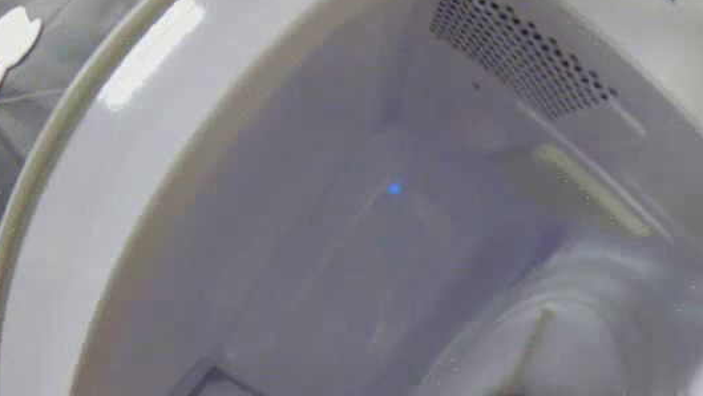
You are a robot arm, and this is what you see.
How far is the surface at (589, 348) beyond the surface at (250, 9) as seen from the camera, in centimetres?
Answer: 10.6 cm
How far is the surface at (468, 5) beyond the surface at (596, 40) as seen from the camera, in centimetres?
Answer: 2.3 cm
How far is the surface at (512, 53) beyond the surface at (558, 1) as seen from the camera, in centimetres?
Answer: 3.5 cm
